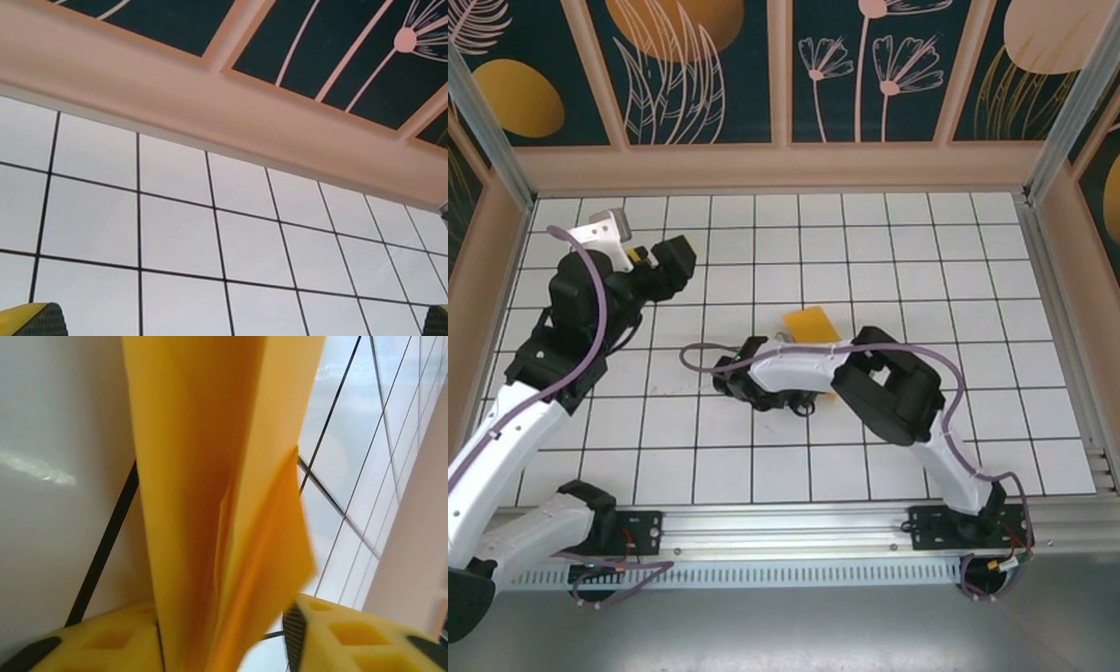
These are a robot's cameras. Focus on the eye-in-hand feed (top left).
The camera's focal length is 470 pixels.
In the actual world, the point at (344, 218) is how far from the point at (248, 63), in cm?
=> Approximately 28.5 cm
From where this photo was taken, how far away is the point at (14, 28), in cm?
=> Approximately 52.2 cm
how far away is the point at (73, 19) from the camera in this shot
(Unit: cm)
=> Approximately 52.3 cm
